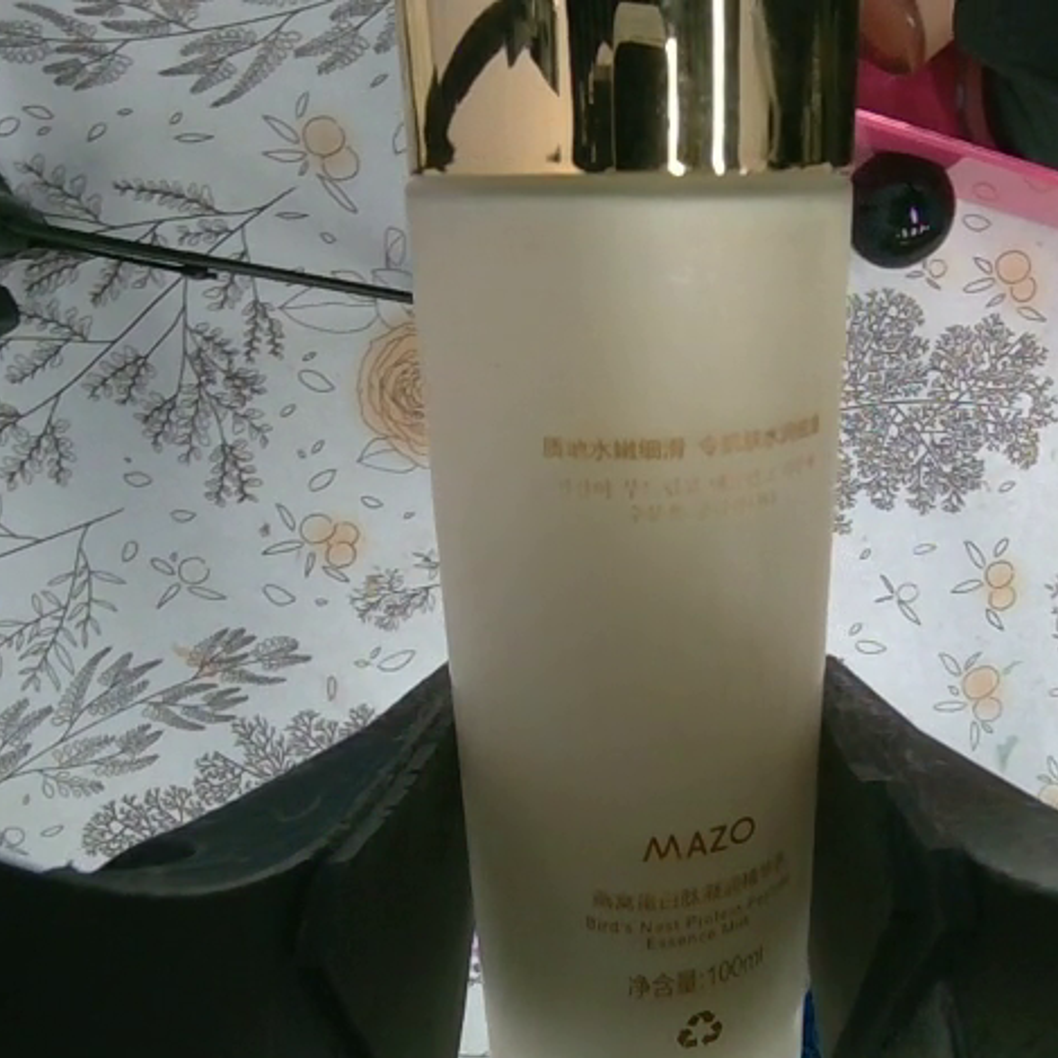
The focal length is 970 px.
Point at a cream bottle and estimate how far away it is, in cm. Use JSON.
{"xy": [628, 197], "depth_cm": 7.8}
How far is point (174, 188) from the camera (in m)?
0.26
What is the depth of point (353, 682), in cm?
29.0
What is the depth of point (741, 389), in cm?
8.6
